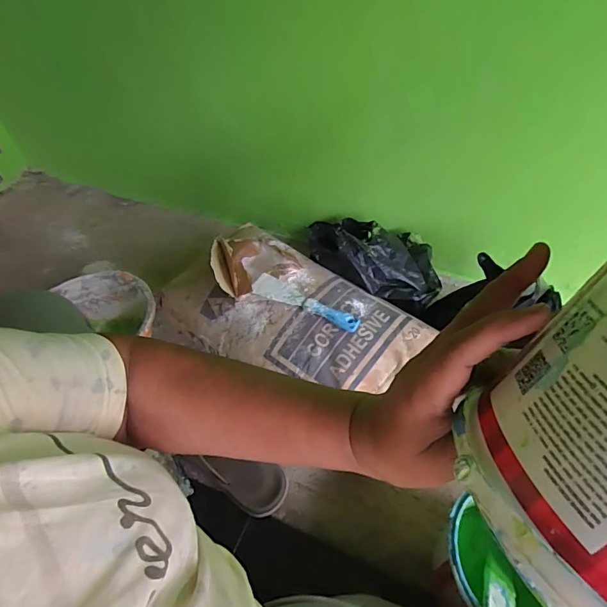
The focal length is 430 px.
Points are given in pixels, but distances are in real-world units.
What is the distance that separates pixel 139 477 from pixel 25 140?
1.320 metres

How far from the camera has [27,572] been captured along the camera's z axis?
0.207 meters

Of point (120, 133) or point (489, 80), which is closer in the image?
point (489, 80)

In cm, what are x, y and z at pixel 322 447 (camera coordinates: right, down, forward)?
(1.3, 9.7, 29.0)

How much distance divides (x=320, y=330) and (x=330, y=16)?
1.451 ft

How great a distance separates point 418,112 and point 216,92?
38.4cm

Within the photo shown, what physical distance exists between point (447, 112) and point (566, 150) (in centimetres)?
21.4

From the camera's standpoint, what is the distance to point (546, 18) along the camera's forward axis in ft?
1.807

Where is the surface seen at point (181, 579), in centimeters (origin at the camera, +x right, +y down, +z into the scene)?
(-7.9, 17.9, 28.0)

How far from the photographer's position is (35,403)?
26.9 cm

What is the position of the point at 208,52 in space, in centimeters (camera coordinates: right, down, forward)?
(-15.5, -41.0, 70.5)

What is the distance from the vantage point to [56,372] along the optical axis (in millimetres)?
285

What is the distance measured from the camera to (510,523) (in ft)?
0.572

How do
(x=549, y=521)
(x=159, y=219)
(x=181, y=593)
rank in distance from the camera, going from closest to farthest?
1. (x=549, y=521)
2. (x=181, y=593)
3. (x=159, y=219)

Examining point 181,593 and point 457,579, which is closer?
point 181,593

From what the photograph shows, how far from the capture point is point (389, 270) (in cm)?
80.3

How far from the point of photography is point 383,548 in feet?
2.205

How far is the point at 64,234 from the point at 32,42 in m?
0.505

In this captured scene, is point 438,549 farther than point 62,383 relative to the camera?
Yes

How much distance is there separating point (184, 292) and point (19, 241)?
0.712 meters

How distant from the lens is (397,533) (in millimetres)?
682

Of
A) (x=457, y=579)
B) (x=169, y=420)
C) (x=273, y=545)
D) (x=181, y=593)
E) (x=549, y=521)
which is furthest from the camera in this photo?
(x=273, y=545)

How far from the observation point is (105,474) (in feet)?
0.869
